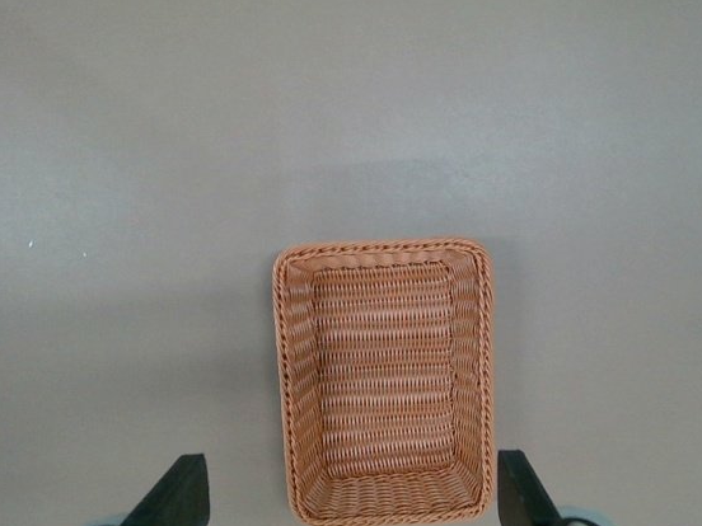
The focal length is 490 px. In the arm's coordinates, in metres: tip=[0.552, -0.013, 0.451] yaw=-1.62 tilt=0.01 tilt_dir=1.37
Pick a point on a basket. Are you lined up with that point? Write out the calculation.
Basket: at (384, 323)
Going straight down, the gripper lands at: (376, 288)
Gap right in the image ~ 0.009 m
Gap up in the image ~ -0.044 m
Image right, in the arm's axes = (cos(yaw), sin(yaw)) = (cos(-1.62), sin(-1.62)) = (-0.049, -0.999)
Image up, in the arm's axes = (-sin(yaw), cos(yaw)) = (0.999, -0.049)
Move = gap right * image right + gap up * image up = 0.009 * (-0.049, -0.999) + (-0.044) * (0.999, -0.049) = (-0.044, -0.007) m
New position = tip + move = (0.552, -0.013) + (-0.044, -0.007) = (0.508, -0.020) m
Length of the move = sqrt((-0.044)**2 + (-0.007)**2) = 0.045 m
Lined up (within 0.02 m)? 0.045 >= 0.02, so no
